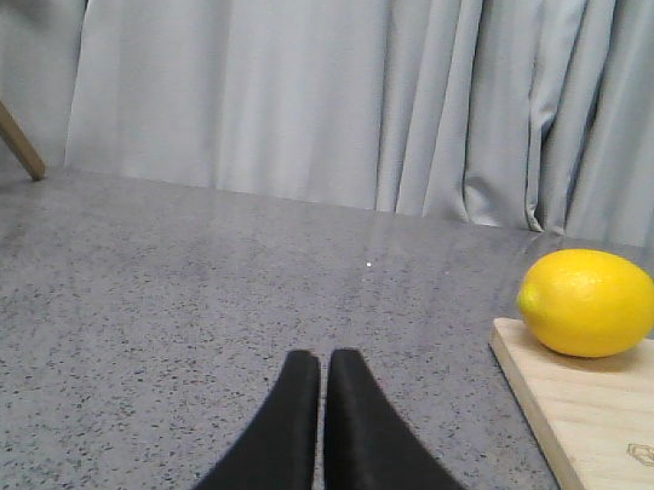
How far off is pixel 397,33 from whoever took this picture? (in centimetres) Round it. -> Approx. 68 centimetres.
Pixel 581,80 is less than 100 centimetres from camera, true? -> Yes.
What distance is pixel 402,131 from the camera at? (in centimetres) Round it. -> Approx. 70 centimetres.
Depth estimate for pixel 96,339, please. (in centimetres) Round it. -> Approx. 35 centimetres.
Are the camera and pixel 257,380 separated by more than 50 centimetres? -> No.
